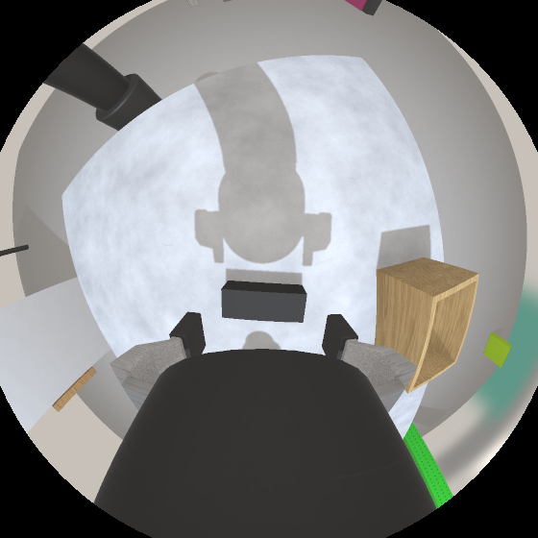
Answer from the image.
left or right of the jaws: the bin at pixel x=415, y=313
For the bin, it's right.
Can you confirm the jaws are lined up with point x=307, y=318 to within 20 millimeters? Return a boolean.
False
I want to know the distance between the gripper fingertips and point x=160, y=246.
About 148 millimeters.
